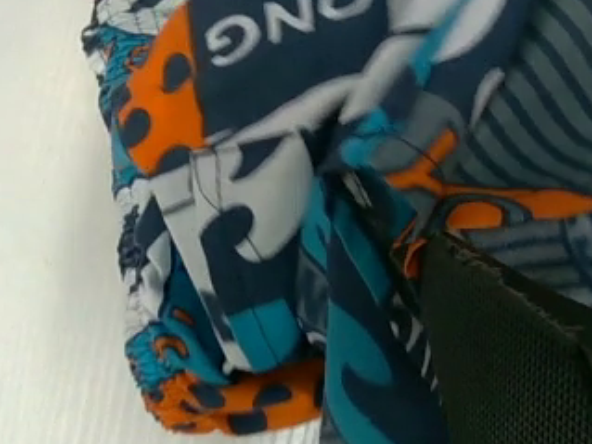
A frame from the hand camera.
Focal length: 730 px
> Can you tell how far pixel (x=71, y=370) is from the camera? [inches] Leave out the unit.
11.3
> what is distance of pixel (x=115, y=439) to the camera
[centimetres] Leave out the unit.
27.9
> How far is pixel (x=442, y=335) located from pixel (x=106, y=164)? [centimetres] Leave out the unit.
20.3
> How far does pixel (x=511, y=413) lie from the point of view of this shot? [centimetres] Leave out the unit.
11.2
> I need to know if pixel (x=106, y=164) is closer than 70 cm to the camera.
Yes
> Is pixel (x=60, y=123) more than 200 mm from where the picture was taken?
Yes
